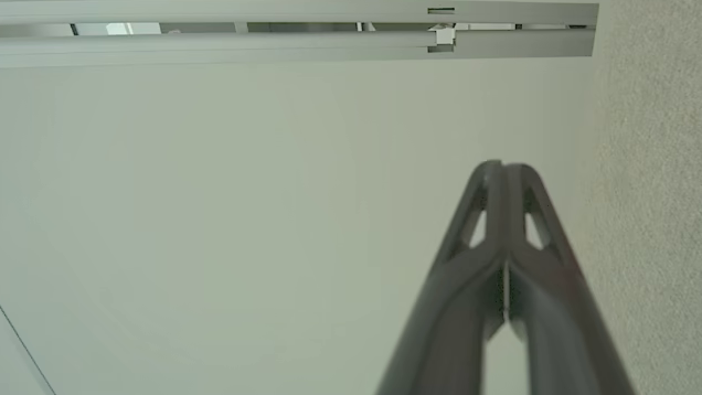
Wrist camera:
Prompt: If I'm looking through this camera, how far away is the spot at pixel column 86, row 266? (in cm)
Response: About 85.0cm from the camera.

Prompt: In the actual world, the spot at pixel column 86, row 266 is how far from the spot at pixel column 401, row 178? (in cm)
Response: That's roughly 44.8cm.

Prompt: How far back from the lens is the spot at pixel column 401, row 178? (in cm)
Response: I'd say 71.5cm.

Prompt: camera distance: the spot at pixel column 257, row 160 less than the spot at pixel column 625, row 243?
Response: No

